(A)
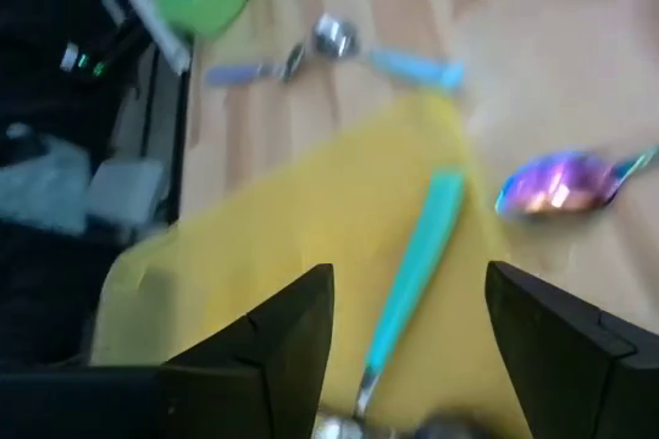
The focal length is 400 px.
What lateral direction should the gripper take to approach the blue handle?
right
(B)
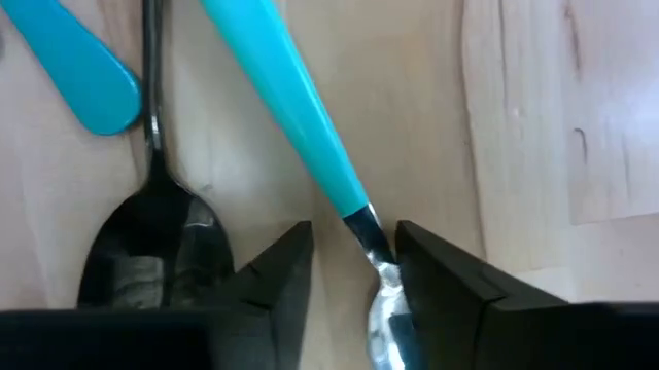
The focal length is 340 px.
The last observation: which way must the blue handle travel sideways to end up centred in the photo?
right
